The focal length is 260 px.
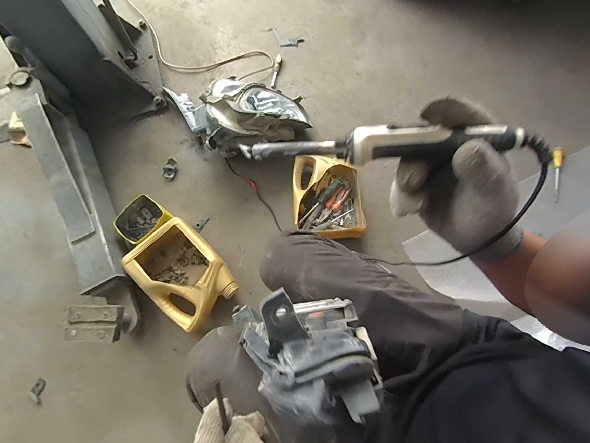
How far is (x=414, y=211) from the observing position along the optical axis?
234 millimetres

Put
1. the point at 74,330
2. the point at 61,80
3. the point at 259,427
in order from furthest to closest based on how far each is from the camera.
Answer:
1. the point at 61,80
2. the point at 74,330
3. the point at 259,427

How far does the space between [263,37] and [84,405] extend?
1.444 metres

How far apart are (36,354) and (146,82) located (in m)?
0.999

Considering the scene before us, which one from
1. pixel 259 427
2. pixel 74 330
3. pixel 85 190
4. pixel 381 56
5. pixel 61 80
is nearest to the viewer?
pixel 259 427

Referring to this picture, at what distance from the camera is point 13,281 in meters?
0.841

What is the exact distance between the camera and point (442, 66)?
112.1 centimetres

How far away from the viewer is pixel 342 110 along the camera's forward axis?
1013mm

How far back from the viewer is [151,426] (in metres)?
0.690

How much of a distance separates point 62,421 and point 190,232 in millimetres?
601

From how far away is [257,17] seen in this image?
1173 mm

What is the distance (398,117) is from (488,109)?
2.739 feet

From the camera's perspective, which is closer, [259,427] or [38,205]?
[259,427]

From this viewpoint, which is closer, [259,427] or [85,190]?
[259,427]

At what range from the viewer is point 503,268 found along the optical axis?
28.8 centimetres

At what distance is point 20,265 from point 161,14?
117.7 centimetres

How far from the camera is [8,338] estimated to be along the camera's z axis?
791mm

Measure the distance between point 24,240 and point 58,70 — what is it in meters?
0.581

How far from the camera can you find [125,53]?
42.61 inches

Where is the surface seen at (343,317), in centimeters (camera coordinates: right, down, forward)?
(5.4, 10.8, 29.3)

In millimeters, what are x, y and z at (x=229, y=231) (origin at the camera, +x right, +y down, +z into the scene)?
(-216, 34, 865)

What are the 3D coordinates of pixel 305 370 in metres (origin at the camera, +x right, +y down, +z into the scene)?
(0.007, 0.102, 0.179)

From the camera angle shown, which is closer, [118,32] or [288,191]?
[288,191]
